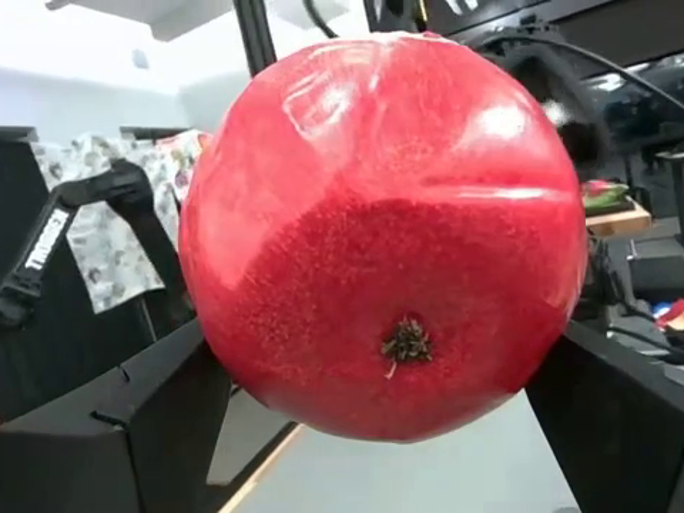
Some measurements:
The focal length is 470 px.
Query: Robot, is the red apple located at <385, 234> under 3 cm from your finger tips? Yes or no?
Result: No.
